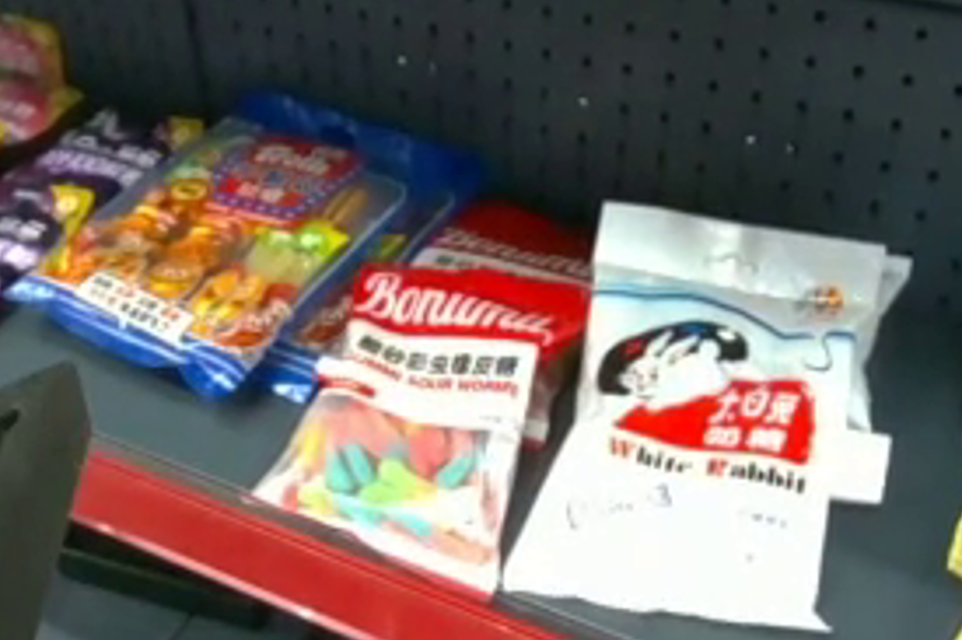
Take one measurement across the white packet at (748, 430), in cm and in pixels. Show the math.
Real size ≈ 12.6 cm
Endpoints: (577, 390), (846, 453)
Size in the image = √((846 - 577)² + (453 - 390)²) = 276 px
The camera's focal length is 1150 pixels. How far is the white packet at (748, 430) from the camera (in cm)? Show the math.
Depth = focal length × real size / size in the image = 1150 × 12.6 / 276 = 52.5 cm
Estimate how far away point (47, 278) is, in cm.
64.1
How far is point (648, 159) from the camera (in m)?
0.682
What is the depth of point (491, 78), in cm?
69.4
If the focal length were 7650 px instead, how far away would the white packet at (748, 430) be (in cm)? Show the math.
Depth = focal length × real size / size in the image = 7650 × 12.6 / 276 = 349.2 cm
